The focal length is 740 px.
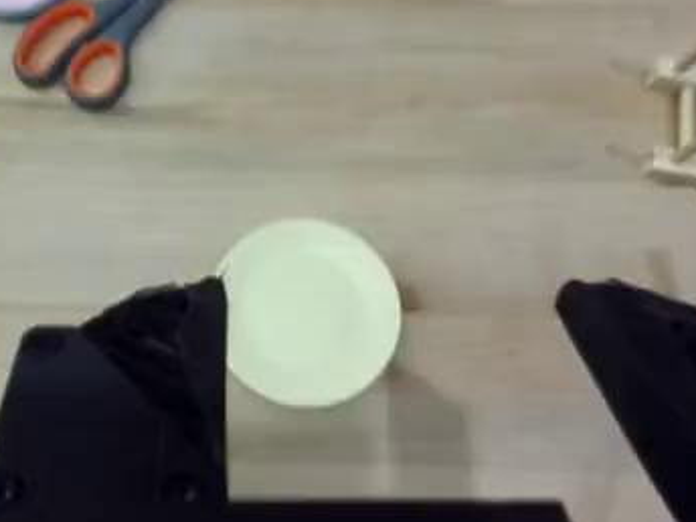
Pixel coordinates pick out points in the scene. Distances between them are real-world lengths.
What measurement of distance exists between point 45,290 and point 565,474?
322mm

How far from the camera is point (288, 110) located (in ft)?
1.601

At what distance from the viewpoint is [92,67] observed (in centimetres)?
46.6

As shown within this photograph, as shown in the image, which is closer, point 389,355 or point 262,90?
point 389,355

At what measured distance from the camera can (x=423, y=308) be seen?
46.4 cm

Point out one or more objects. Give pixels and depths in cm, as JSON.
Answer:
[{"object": "scissors", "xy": [128, 21], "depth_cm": 47.5}]

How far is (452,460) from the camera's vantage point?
0.442 metres

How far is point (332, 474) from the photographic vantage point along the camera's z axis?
426mm

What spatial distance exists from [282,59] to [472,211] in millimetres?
162

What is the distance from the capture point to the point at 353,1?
52.3cm

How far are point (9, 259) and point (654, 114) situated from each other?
43.6 cm

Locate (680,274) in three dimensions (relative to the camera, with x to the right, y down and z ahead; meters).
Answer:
(0.205, 0.008, 0.503)

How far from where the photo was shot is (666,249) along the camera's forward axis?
50.6 cm

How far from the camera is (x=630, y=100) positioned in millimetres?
536

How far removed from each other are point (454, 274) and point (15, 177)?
0.928ft

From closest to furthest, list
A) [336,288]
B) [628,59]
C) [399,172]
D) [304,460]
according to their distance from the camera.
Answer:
[304,460], [336,288], [399,172], [628,59]

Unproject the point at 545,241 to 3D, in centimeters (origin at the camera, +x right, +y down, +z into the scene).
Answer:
(12.2, -1.2, 49.3)

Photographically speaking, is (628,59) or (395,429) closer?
(395,429)
